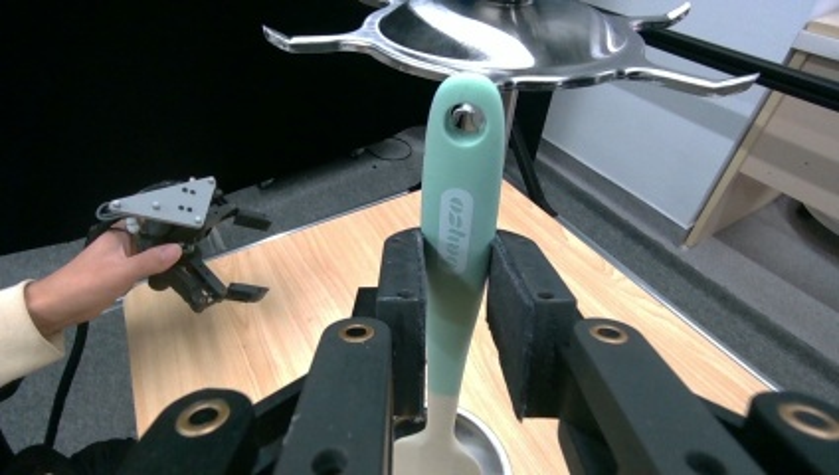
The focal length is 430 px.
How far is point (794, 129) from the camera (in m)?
1.15
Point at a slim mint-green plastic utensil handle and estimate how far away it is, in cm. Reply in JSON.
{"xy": [464, 147], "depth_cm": 8.9}
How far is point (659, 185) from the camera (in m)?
1.50
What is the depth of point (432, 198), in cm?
9.7
